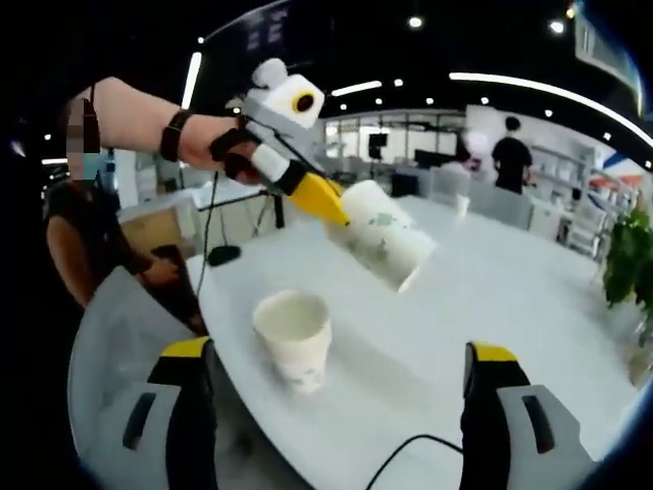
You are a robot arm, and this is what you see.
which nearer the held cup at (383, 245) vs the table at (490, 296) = the held cup
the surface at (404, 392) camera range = 0.211m
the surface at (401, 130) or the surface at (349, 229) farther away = the surface at (401, 130)
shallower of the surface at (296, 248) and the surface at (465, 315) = the surface at (465, 315)
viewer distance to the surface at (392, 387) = 0.220m
